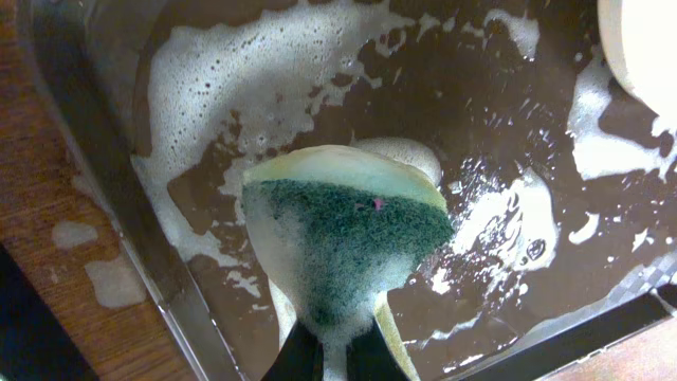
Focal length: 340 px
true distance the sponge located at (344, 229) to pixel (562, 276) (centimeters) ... 22.4
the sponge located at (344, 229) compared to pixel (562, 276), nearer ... sponge located at (344, 229)
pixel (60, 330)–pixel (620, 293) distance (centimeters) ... 35.4
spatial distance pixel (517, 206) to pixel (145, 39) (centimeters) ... 20.7
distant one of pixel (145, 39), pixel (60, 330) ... pixel (60, 330)
